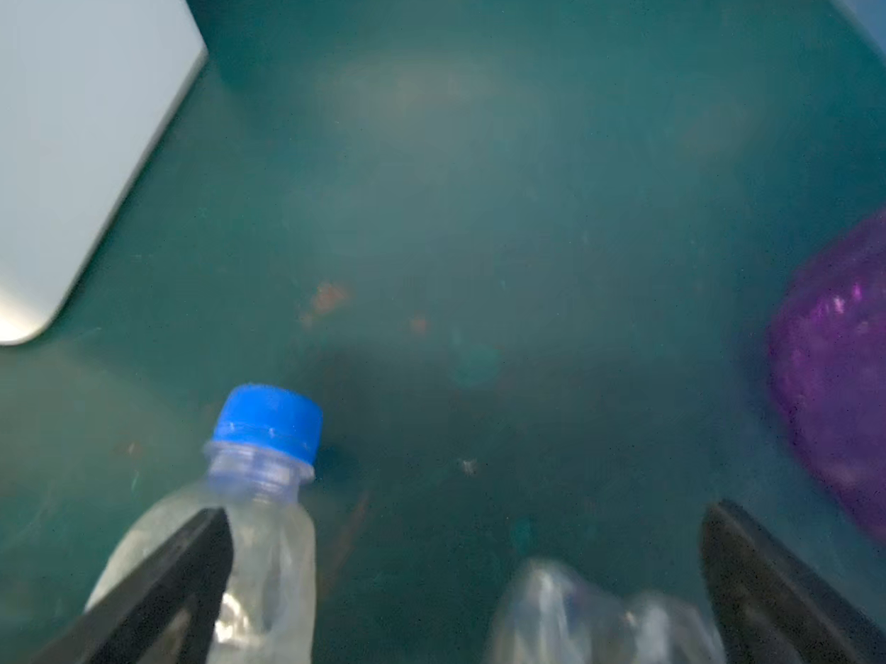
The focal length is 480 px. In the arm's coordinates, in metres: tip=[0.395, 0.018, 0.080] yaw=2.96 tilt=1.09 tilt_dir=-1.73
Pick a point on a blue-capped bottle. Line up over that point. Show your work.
Blue-capped bottle: pixel (261, 447)
Where the gripper would land: (457, 571)
Gap right in the image ≈ -0.050 m
Gap up in the image ≈ 0.024 m
Image right, in the arm's axes = (cos(yaw), sin(yaw)) = (cos(2.96), sin(2.96)) = (-0.984, 0.181)
Image up, in the arm's axes = (-sin(yaw), cos(yaw)) = (-0.181, -0.984)
Move = gap right × image right + gap up × image up = -0.050 × (-0.984, 0.181) + 0.024 × (-0.181, -0.984) = (0.045, -0.033) m
Target = tip + move = (0.395, 0.018) + (0.045, -0.033) = (0.440, -0.015) m
Length of the move = √(0.045² + (-0.033)²) = 0.056 m
Lined up before moving (within 0.02 m)? 0.056 ≥ 0.02, so no
